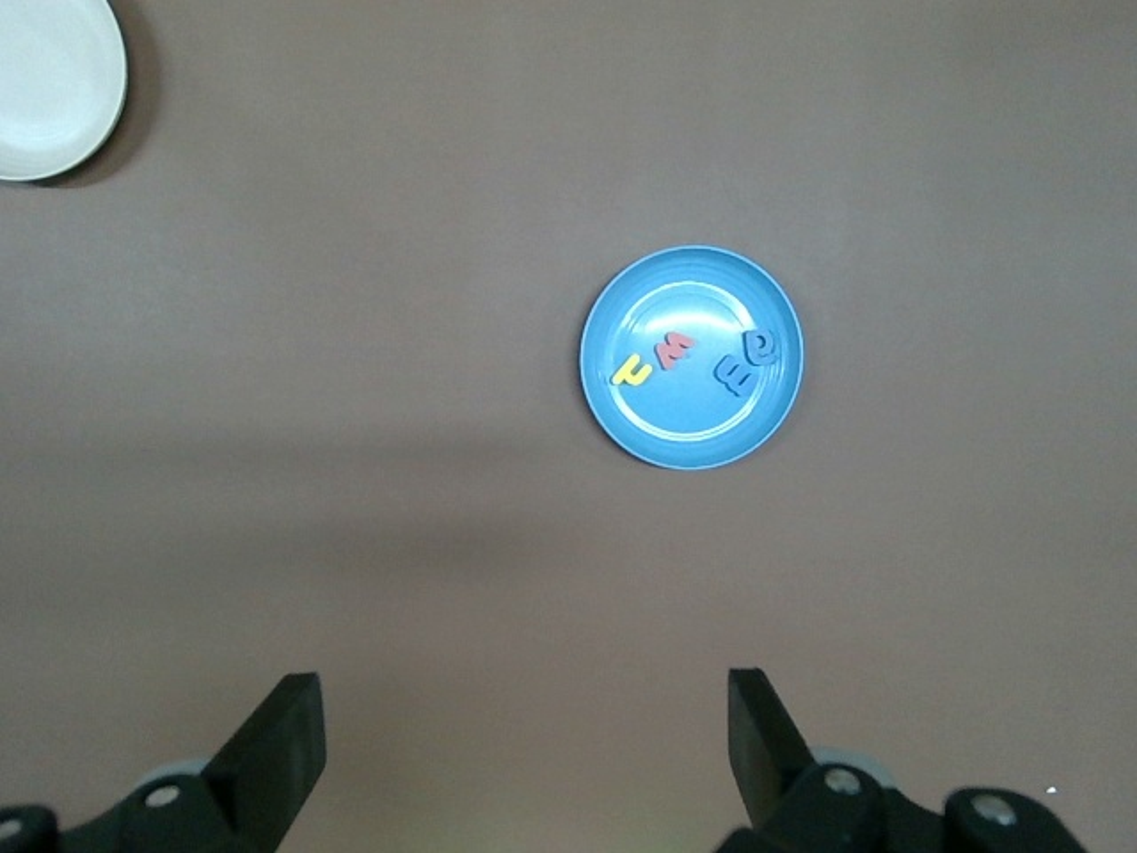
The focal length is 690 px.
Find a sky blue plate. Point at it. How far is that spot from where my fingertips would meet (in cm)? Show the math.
Where the fingertips would meet: pixel (526, 679), depth ≈ 16.4 cm
Sky blue plate: pixel (693, 347), depth ≈ 62.3 cm
Forward = object depth − fingertip depth = 62.3 − 16.4 = 45.9 cm
Right of the fingertips ≈ 12.1 cm
Down from the fingertips ≈ -13.4 cm
Distance = √(forward² + right² + down²) = √(45.9² + 12.1² + (-13.4)²) = 49.3 cm
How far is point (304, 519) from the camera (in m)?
0.648
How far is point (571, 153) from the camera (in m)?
0.609
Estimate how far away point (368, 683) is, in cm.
66.9
